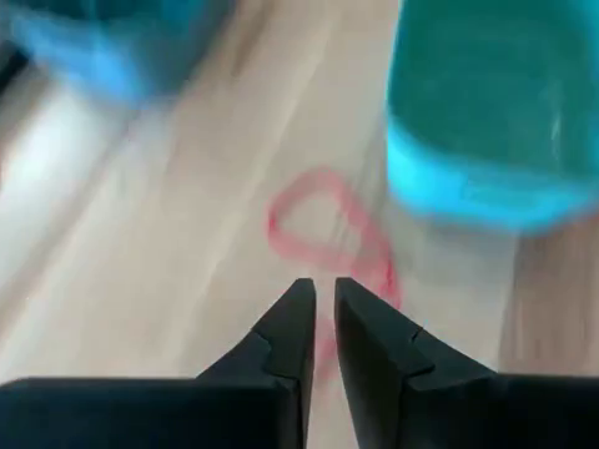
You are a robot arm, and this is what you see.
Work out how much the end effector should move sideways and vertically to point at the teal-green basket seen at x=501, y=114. 10.6 centimeters right, 3.9 centimeters up
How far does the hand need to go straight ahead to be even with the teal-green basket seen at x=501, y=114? about 13.5 centimeters
